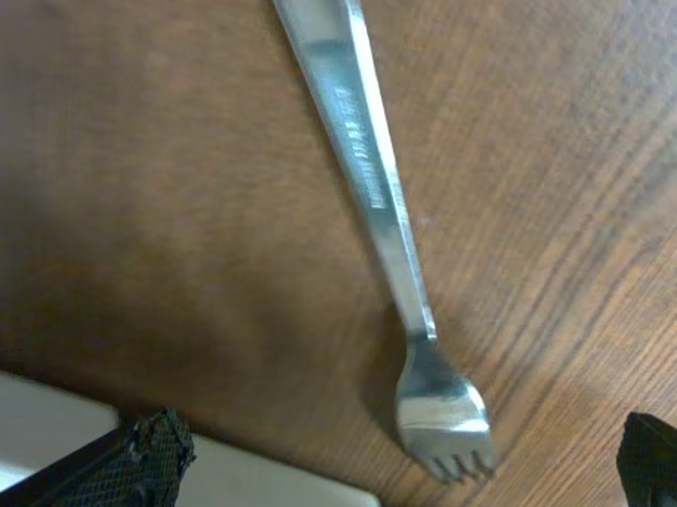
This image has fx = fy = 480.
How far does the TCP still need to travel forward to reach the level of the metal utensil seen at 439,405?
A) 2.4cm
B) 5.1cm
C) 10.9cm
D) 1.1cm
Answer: B)
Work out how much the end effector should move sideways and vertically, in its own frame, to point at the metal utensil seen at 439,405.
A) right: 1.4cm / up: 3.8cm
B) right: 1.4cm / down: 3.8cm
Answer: B)
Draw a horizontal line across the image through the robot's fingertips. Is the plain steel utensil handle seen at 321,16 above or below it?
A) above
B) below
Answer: A)
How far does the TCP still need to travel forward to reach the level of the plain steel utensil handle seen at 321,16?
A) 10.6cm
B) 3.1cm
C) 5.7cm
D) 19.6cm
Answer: C)
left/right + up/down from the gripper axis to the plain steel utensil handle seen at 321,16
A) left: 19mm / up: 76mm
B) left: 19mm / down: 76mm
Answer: A)
